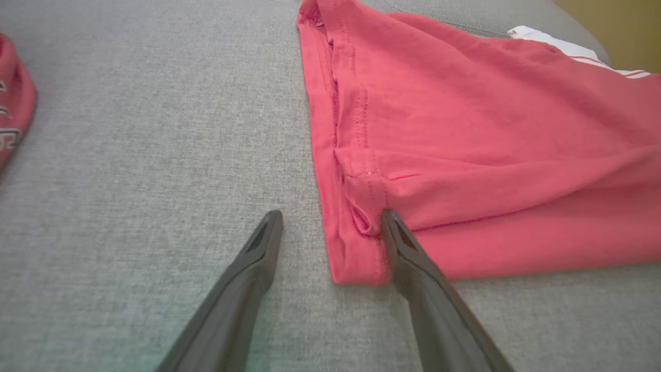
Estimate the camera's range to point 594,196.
Its depth is about 0.126 m.
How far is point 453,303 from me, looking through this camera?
Approximately 0.066 m.
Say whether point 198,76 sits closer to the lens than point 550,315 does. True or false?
false
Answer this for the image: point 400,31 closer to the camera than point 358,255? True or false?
false
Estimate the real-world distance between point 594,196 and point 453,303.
About 0.125 m, straight-line.
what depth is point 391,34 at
Around 0.176 m.
